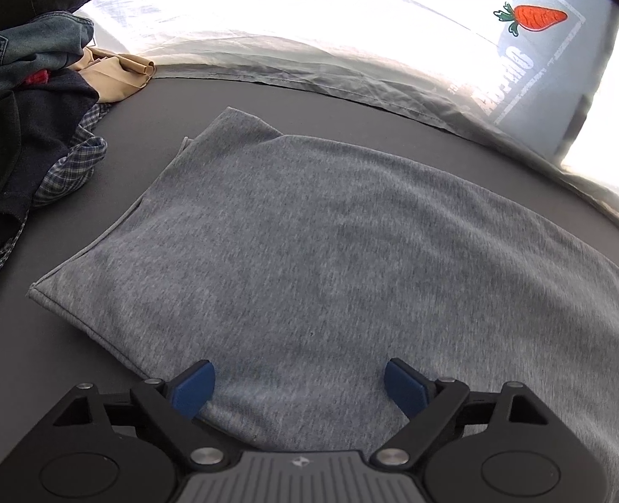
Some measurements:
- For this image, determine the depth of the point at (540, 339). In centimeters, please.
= 16
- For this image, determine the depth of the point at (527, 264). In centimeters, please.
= 20
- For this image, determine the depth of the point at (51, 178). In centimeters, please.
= 23
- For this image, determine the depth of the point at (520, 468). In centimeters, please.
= 4
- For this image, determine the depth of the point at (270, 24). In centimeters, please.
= 34
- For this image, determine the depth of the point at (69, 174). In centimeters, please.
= 23
